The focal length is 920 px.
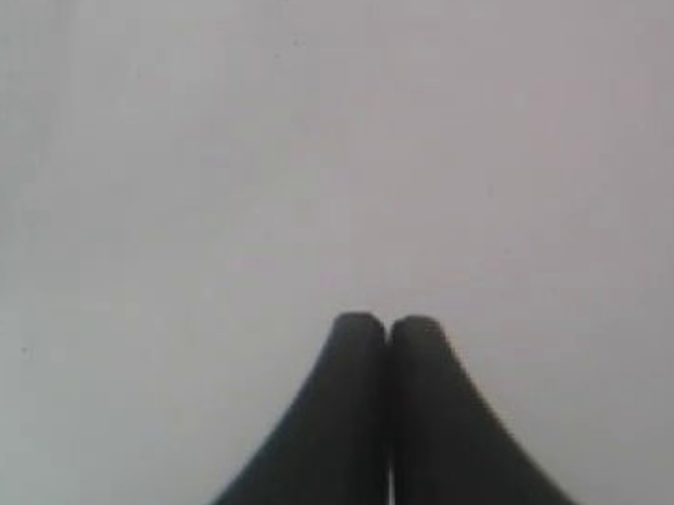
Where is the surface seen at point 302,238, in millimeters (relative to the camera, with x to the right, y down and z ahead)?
(-12, -5, 321)

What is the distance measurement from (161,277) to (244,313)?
0.106 feet

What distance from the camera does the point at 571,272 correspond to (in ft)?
1.00

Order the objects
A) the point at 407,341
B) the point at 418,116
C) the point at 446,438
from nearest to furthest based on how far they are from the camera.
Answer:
the point at 446,438 < the point at 407,341 < the point at 418,116

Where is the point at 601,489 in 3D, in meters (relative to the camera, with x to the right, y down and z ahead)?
(0.082, 0.073, 0.294)

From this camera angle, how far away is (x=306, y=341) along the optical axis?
0.32 m

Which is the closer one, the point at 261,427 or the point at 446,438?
the point at 446,438

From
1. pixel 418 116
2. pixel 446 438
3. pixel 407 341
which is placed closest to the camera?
pixel 446 438

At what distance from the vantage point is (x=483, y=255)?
0.31m

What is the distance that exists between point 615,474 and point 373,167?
0.413 ft

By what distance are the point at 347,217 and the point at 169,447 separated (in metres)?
0.10

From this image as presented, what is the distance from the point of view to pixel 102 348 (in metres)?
0.33

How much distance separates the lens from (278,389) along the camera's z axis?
315 millimetres

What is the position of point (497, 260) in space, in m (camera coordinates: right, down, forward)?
(0.054, 0.003, 0.309)

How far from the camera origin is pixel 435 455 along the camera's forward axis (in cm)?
8.5

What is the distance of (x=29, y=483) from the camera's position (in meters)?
0.33

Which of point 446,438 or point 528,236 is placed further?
point 528,236

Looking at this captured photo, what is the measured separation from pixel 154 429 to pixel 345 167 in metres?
0.11

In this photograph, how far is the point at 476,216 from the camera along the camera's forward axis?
0.31 meters

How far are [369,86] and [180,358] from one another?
0.11 metres

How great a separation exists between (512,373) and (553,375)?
0.01 m

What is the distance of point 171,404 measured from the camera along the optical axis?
321mm

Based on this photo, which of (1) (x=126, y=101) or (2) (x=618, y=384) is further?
(1) (x=126, y=101)
